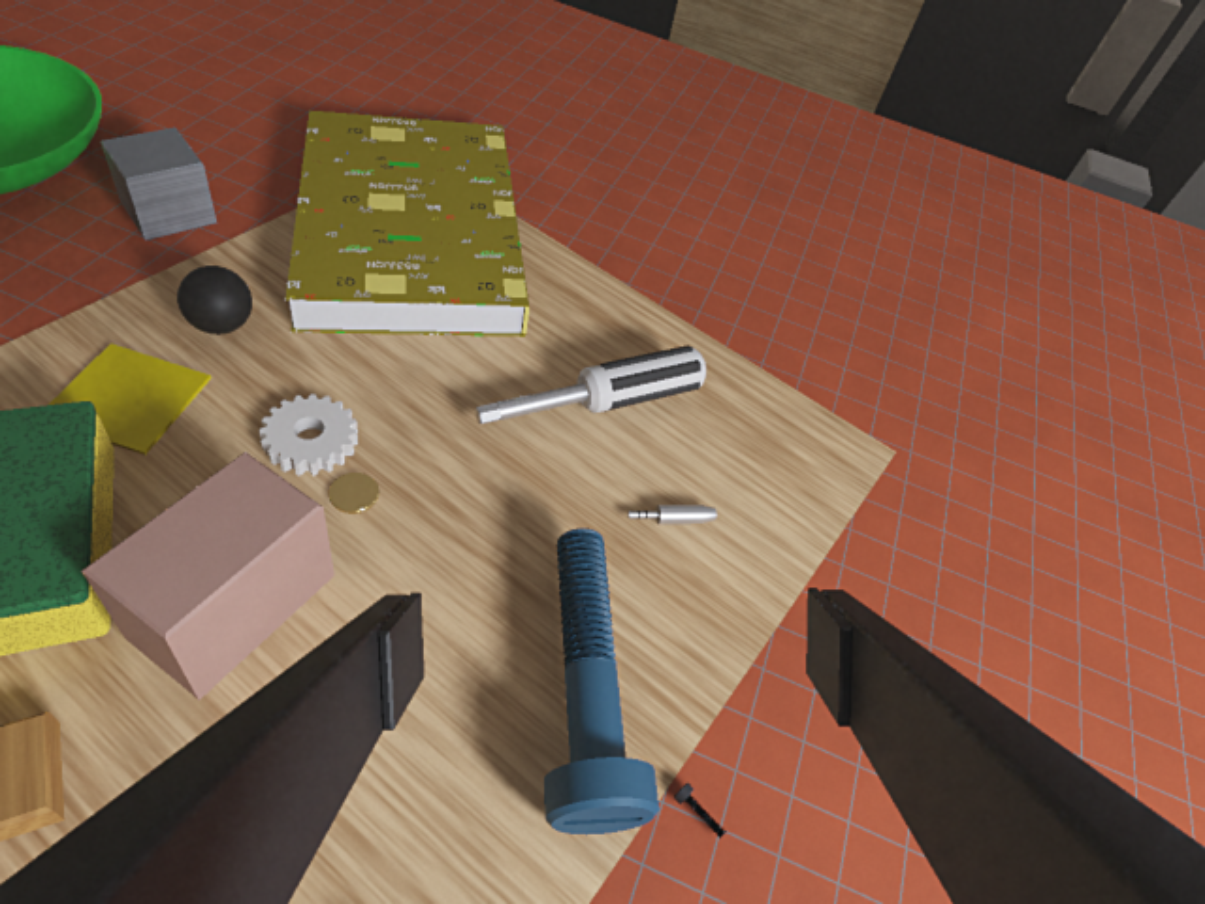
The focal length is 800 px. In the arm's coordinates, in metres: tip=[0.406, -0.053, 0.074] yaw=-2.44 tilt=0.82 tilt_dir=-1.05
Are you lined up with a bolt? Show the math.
Bolt: pixel (594, 707)
Going straight down, the gripper lands at: (530, 841)
Offset right in the picture ≈ 0.017 m
Offset up in the picture ≈ 0.038 m
Picture right, in the arm's axes = (cos(yaw), sin(yaw)) = (cos(-2.44), sin(-2.44)) = (-0.764, -0.645)
Picture up, in the arm's axes = (-sin(yaw), cos(yaw)) = (0.645, -0.764)
Move = offset right * picture right + offset up * picture up = 0.017 * (-0.764, -0.645) + 0.038 * (0.645, -0.764) = (0.012, -0.040) m
Goal = tip + move = (0.406, -0.053) + (0.012, -0.040) = (0.418, -0.093) m
Length of the move = sqrt(0.012^2 + (-0.040)^2) = 0.042 m
Lined up (within 0.02 m)? 0.042 >= 0.02, so no
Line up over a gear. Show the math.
Gear: pixel (309, 451)
Going straight down, the gripper lands at: (530, 841)
Offset right in the picture ≈ -0.106 m
Offset up in the picture ≈ 0.152 m
Picture right, in the arm's axes = (cos(yaw), sin(yaw)) = (cos(-2.44), sin(-2.44)) = (-0.764, -0.645)
Picture up, in the arm's axes = (-sin(yaw), cos(yaw)) = (0.645, -0.764)
Move = offset right * picture right + offset up * picture up = -0.106 * (-0.764, -0.645) + 0.152 * (0.645, -0.764) = (0.179, -0.048) m
Goal = tip + move = (0.406, -0.053) + (0.179, -0.048) = (0.585, -0.101) m
Length of the move = sqrt(0.179^2 + (-0.048)^2) = 0.185 m
Lined up before the move (within 0.02 m)? 0.185 >= 0.02, so no
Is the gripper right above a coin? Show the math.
Coin: pixel (353, 492)
Going straight down, the gripper lands at: (530, 841)
Offset right in the picture ≈ -0.085 m
Offset up in the picture ≈ 0.137 m
Picture right, in the arm's axes = (cos(yaw), sin(yaw)) = (cos(-2.44), sin(-2.44)) = (-0.764, -0.645)
Picture up, in the arm's axes = (-sin(yaw), cos(yaw)) = (0.645, -0.764)
Move = offset right * picture right + offset up * picture up = -0.085 * (-0.764, -0.645) + 0.137 * (0.645, -0.764) = (0.153, -0.050) m
Goal = tip + move = (0.406, -0.053) + (0.153, -0.050) = (0.559, -0.103) m
Length of the move = sqrt(0.153^2 + (-0.050)^2) = 0.161 m
Lined up (within 0.02 m)? 0.161 >= 0.02, so no
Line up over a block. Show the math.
Block: pixel (215, 573)
Going straight down, the gripper lands at: (530, 841)
Offset right in the picture ≈ -0.111 m
Offset up in the picture ≈ 0.065 m
Picture right, in the arm's axes = (cos(yaw), sin(yaw)) = (cos(-2.44), sin(-2.44)) = (-0.764, -0.645)
Picture up, in the arm's axes = (-sin(yaw), cos(yaw)) = (0.645, -0.764)
Move = offset right * picture right + offset up * picture up = -0.111 * (-0.764, -0.645) + 0.065 * (0.645, -0.764) = (0.127, 0.022) m
Goal = tip + move = (0.406, -0.053) + (0.127, 0.022) = (0.533, -0.031) m
Length of the move = sqrt(0.127^2 + 0.022^2) = 0.129 m
Lined up before the move (within 0.02 m)? 0.129 >= 0.02, so no
